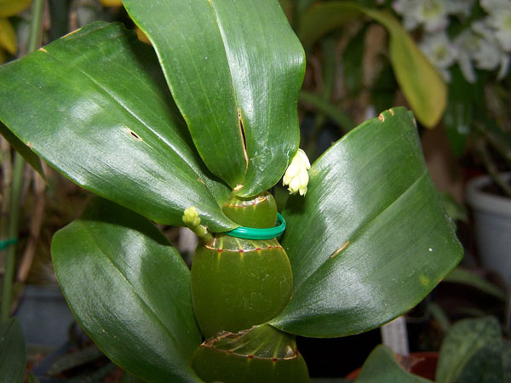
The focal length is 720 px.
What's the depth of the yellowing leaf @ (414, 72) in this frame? Maybe 42.9 cm.
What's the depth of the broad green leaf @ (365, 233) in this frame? Maybe 24.6 cm.
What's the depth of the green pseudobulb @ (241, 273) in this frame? Maybe 24.0 cm.
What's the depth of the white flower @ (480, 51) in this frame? Maybe 48.4 cm.
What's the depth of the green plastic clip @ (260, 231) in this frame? Maybe 24.2 cm.
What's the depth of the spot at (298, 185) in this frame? Maybe 23.9 cm.
